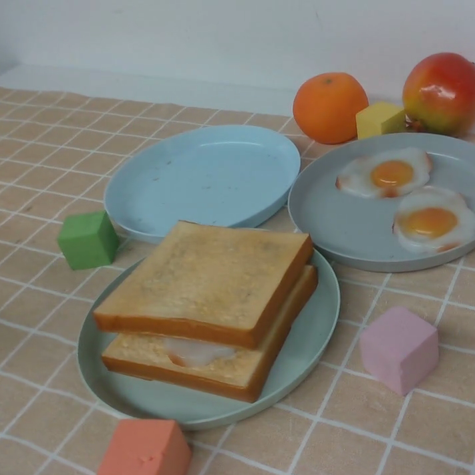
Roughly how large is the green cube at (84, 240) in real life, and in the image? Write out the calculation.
Physical size ≈ 4.7 cm
Opposite edges: (58, 244), (116, 236)
Apparent size = √((116 - 58)² + (244 - 236)²) = 59 px
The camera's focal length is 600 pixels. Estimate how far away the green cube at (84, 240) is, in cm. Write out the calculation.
Depth = focal length × physical size / apparent size = 600 × 4.7 / 59 = 47.8 cm
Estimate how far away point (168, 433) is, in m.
0.338
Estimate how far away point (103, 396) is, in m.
0.391
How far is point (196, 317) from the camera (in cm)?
38.5
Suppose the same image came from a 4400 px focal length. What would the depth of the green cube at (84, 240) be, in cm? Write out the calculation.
Depth = focal length × physical size / apparent size = 4400 × 4.7 / 59 = 350.5 cm
